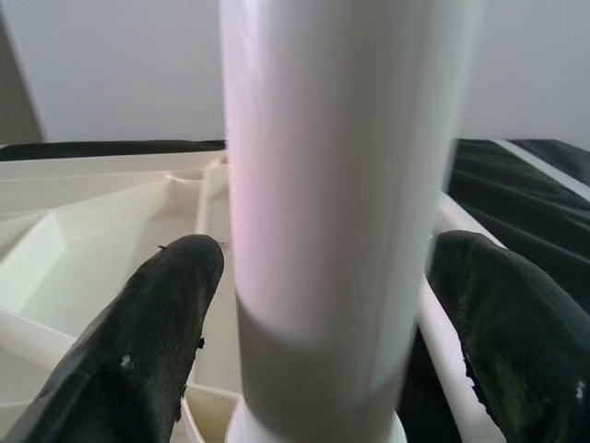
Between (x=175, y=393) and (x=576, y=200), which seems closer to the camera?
(x=175, y=393)

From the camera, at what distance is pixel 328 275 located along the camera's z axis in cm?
6.7

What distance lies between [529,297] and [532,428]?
0.85 inches

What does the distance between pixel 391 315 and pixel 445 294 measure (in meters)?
0.01

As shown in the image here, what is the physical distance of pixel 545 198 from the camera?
16.73 inches

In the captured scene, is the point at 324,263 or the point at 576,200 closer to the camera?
the point at 324,263

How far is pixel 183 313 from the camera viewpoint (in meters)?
0.07

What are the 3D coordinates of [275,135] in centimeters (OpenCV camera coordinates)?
(-0.3, -1.4, 6.3)

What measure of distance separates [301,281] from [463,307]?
0.119 ft

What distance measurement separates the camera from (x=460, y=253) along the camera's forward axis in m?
0.08

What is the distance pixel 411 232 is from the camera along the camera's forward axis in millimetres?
78

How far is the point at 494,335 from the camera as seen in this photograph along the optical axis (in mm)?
70

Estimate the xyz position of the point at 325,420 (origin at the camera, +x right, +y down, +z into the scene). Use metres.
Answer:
(0.007, 0.043, 0.079)

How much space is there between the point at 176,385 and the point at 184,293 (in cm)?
1.6

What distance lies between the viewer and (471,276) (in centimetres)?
7.9

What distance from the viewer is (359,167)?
0.06 metres

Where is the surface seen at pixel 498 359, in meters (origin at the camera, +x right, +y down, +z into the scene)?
(0.037, 0.026, 0.068)

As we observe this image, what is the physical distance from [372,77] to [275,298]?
44 mm

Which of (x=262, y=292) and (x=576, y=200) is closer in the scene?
(x=262, y=292)

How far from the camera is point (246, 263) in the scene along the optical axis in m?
0.08
